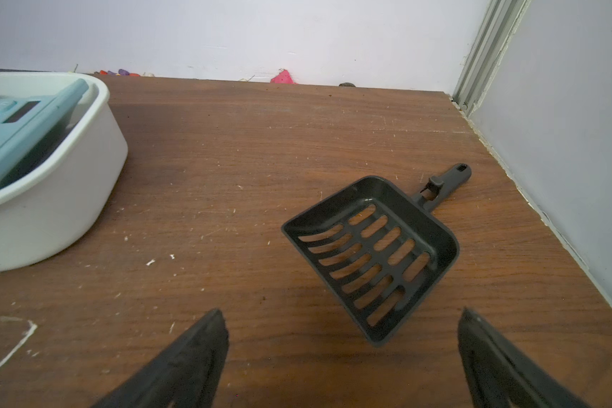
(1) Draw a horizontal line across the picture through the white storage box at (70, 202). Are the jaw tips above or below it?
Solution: Below.
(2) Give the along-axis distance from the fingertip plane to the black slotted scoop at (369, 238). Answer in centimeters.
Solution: Roughly 10.9 centimeters.
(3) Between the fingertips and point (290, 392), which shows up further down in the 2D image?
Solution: Point (290, 392).
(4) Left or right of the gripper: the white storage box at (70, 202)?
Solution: Left.
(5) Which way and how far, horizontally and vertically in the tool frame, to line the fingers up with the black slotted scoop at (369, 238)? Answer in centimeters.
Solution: Right 2.5 centimeters, down 4.3 centimeters.
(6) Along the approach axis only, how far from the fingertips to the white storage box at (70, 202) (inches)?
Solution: Roughly 3.2 inches.
